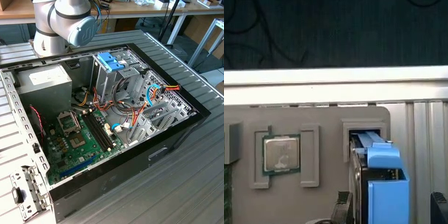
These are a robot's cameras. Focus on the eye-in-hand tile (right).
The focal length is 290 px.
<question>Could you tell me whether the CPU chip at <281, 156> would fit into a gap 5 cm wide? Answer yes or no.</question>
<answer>Yes.</answer>
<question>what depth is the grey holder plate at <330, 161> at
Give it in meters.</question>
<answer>Depth: 0.288 m.</answer>
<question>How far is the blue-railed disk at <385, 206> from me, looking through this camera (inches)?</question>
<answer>About 5.5 in from the camera.</answer>
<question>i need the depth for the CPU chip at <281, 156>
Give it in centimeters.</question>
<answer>That's 27.6 cm.</answer>
